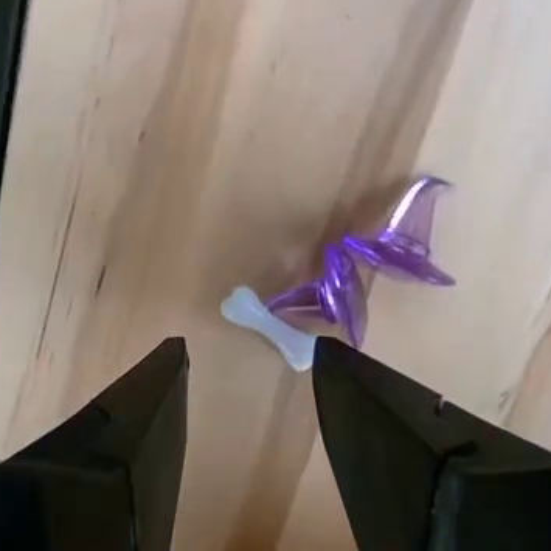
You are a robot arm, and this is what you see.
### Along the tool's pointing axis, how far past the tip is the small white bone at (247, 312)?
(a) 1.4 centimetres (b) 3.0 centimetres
(a)

